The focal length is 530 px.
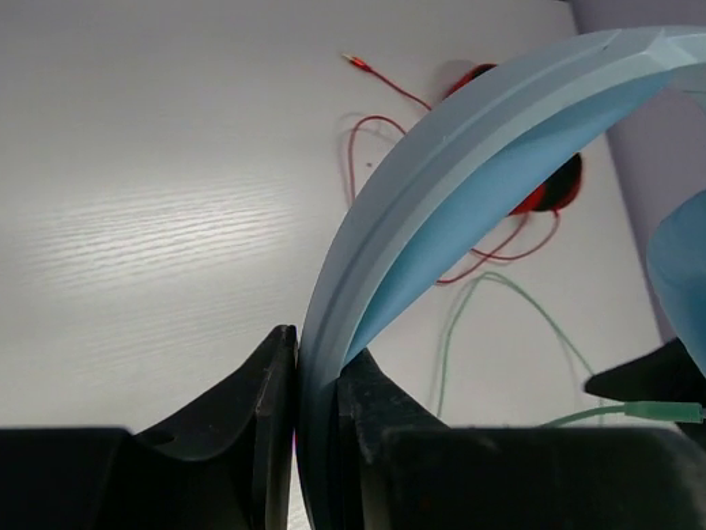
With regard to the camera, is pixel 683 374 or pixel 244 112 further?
pixel 244 112

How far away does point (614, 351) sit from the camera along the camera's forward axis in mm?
733

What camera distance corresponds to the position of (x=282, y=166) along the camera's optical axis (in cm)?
47.8

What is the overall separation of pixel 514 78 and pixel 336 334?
0.208 ft

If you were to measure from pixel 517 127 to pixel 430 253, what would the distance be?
3.2 centimetres

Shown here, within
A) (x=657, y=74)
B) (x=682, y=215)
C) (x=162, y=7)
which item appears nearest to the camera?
(x=657, y=74)

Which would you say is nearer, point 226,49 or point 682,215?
point 682,215

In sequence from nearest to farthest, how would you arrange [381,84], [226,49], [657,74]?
1. [657,74]
2. [226,49]
3. [381,84]

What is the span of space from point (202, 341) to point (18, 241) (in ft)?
0.47

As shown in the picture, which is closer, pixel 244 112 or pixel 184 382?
pixel 184 382

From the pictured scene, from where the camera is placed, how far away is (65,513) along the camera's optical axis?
0.03 metres

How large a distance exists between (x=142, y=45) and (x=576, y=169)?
18.19 inches

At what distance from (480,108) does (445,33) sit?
1.960ft

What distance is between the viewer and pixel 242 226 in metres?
0.44

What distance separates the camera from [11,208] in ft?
1.14

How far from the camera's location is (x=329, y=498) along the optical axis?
4.53 inches

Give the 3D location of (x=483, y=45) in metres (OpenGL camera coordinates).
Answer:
(0.165, 0.279, -0.685)

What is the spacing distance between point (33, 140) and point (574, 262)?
63.0cm

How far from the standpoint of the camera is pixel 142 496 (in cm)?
4.1

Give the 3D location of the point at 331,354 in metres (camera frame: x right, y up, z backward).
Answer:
(-0.004, -0.018, -0.108)

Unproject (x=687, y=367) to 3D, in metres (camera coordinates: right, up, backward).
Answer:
(0.218, -0.067, -0.348)

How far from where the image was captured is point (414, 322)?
1.757 ft

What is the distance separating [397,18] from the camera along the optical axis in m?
0.60
